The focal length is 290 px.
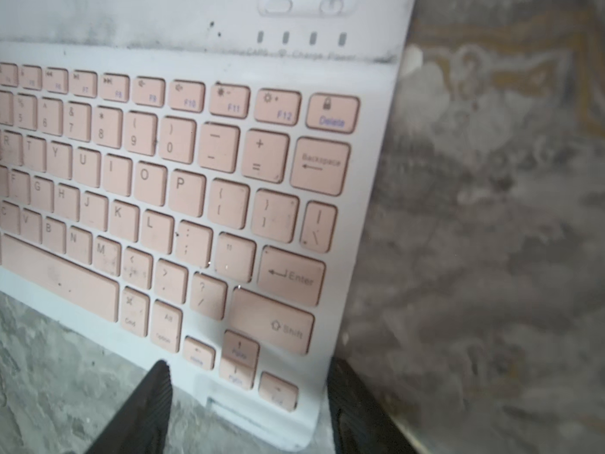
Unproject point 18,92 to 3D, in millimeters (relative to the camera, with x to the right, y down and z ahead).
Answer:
(-128, -57, 108)

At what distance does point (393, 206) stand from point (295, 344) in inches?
2.06

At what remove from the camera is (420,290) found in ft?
0.304

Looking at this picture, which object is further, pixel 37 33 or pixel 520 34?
pixel 37 33

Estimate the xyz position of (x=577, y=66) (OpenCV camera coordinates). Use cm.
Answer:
(6.2, -3.5, 7.7)

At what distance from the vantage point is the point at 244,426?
4.44 inches

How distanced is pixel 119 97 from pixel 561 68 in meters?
0.130

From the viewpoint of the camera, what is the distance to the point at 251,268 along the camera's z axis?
0.322ft

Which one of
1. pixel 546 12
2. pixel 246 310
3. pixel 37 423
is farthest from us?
pixel 37 423

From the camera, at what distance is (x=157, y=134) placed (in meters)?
0.097

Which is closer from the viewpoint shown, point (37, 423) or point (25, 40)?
point (25, 40)

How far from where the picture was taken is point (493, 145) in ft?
0.271

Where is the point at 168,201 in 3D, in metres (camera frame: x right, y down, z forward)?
(-0.050, -0.009, 0.100)

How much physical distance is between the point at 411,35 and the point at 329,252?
0.060 meters

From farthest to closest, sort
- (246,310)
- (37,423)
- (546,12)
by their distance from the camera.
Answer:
(37,423)
(246,310)
(546,12)

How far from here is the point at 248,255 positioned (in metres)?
0.097

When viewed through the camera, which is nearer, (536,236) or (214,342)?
(536,236)

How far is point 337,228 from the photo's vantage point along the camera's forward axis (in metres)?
0.091

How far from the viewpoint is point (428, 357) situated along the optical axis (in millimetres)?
96

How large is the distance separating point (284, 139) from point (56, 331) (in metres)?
0.148

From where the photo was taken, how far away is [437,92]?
0.083 metres

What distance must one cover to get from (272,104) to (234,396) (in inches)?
3.86

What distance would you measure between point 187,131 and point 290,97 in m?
0.037
